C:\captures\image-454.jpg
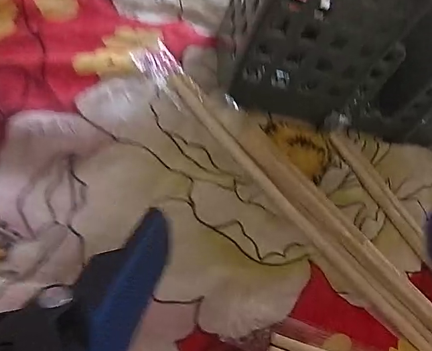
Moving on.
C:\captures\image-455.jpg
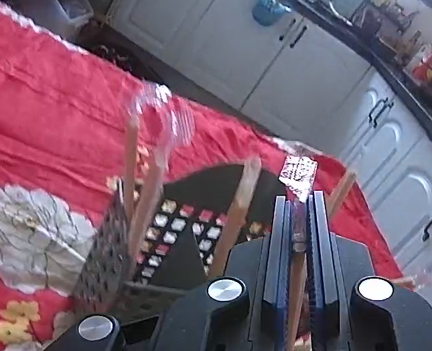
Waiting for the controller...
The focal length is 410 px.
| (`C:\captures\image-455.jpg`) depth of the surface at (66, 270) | 317mm. |
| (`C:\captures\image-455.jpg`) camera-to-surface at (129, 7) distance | 1898mm. |
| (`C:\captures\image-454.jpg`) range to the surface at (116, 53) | 186mm. |
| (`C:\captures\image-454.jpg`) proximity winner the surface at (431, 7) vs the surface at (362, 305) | The surface at (431, 7). |
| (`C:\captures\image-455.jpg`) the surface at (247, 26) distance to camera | 1849mm. |
